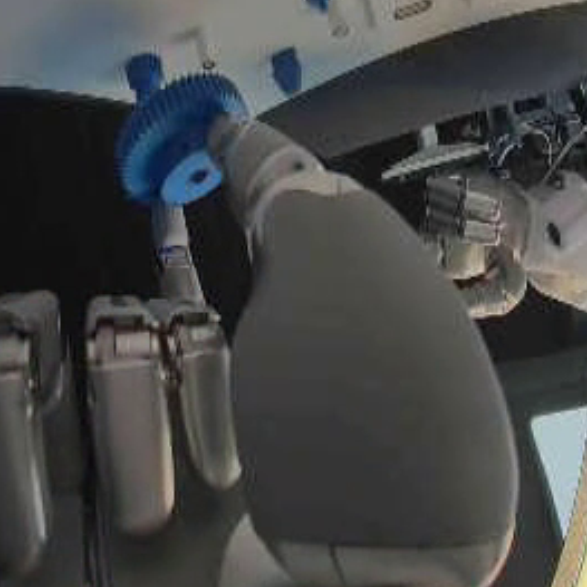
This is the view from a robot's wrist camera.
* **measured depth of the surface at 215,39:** 0.143 m.
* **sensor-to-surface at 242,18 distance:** 0.134 m.
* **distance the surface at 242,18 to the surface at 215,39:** 0.020 m.
